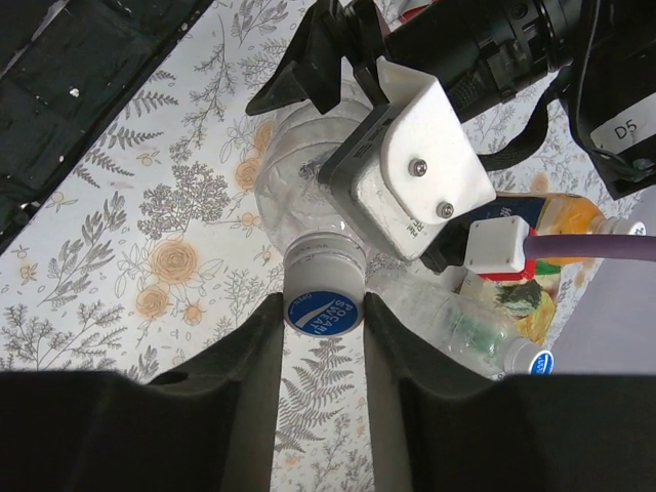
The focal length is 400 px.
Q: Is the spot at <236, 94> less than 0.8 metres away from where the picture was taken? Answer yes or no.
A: yes
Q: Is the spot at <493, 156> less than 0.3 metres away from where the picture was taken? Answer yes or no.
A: yes
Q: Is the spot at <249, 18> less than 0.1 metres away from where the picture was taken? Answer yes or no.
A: no
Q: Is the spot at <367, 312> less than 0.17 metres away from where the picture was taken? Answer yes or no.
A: yes
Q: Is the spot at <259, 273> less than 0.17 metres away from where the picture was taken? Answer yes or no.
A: no
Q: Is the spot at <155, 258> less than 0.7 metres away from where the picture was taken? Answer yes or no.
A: yes
